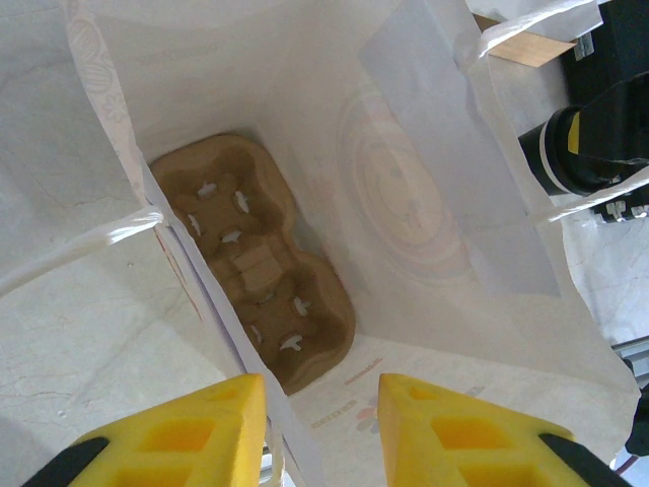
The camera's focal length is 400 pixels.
Query: Estimate how far from the lens the bag @ column 446, row 203 is.
A: 12.6cm
B: 8.1cm
C: 19.5cm
D: 30.2cm
Result: C: 19.5cm
Query: What's the distance to the spot at pixel column 179, row 420 from the camera position?
A: 3.6cm
B: 7.0cm
C: 13.8cm
D: 27.0cm
Result: B: 7.0cm
Query: The spot at pixel column 297, row 15 or the spot at pixel column 70, row 151: which one is nearer the camera?
A: the spot at pixel column 70, row 151
B: the spot at pixel column 297, row 15
Result: B: the spot at pixel column 297, row 15
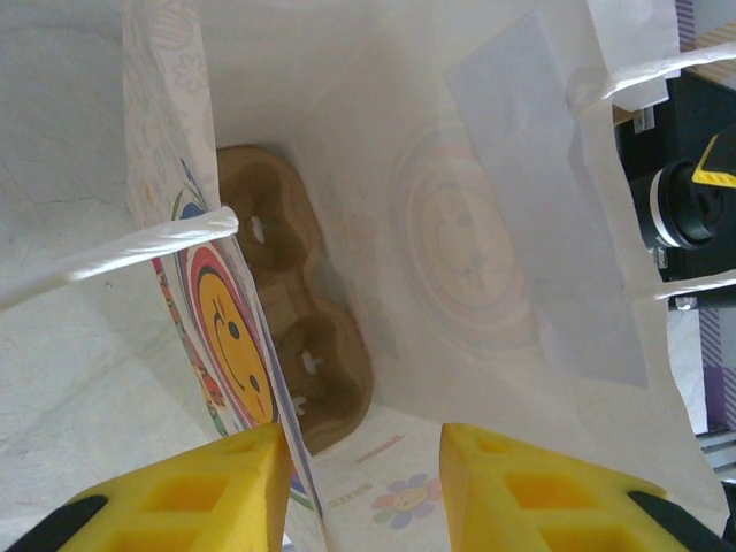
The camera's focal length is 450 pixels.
Query: Estimate how far from the lens the cardboard cup carrier @ column 312, row 334 is.
A: 22.4cm
B: 32.8cm
Result: B: 32.8cm
Query: What's the distance to the spot at pixel column 303, row 228 from the camera position?
A: 50.2cm
B: 32.6cm
Result: B: 32.6cm
Query: The spot at pixel column 81, row 186 or the spot at pixel column 667, row 201: which one is nearer the camera?
A: the spot at pixel column 81, row 186
B: the spot at pixel column 667, row 201
Result: A: the spot at pixel column 81, row 186
